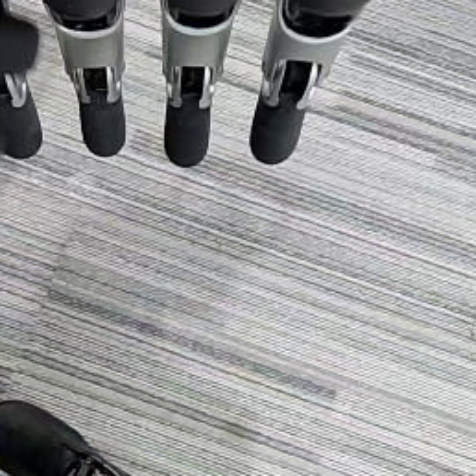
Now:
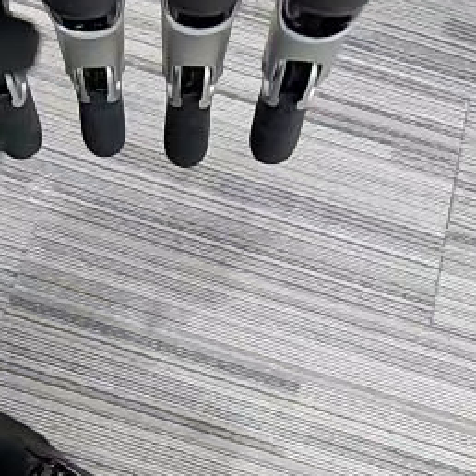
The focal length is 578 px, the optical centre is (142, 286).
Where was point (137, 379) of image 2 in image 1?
[173, 379]
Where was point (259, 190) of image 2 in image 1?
[300, 194]
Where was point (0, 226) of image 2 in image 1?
[41, 220]
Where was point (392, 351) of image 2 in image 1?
[432, 362]
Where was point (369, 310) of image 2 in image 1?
[410, 320]
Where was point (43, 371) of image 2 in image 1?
[78, 367]
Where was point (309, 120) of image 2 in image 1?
[352, 125]
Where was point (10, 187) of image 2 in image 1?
[51, 181]
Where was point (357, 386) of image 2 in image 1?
[395, 396]
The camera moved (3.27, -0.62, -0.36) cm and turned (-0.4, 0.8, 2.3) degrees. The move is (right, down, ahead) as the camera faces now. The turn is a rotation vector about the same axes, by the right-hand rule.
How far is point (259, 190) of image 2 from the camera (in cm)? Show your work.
In image 1: (300, 194)
Lens distortion: small
With the camera's turn undone = (300, 194) rotated by (0.4, -0.8, -2.3) degrees = (288, 184)
Shift in x = 288 - 259 = 29 px
Pixels from centre = 288 - 142 = 146 px
Depth = (focal length × move right - pixels from centre × move ahead) / shift = (578 × 3.27 - 146 × (-0.36)) / 29 = (1890.06 - (-52.56)) / 29 = 1942.62 / 29 = 67.0 cm
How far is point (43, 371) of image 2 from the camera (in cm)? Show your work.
In image 1: (78, 367)
Lens distortion: small
With the camera's turn undone = (78, 367) rotated by (0.4, -0.8, -2.3) degrees = (73, 366)
Shift in x = 73 - 43 = 30 px
Pixels from centre = 73 - 142 = -69 px
Depth = (focal length × move right - pixels from centre × move ahead) / shift = (578 × 3.27 - (-69) × (-0.36)) / 30 = (1890.06 - 24.84) / 30 = 1865.22 / 30 = 62.2 cm
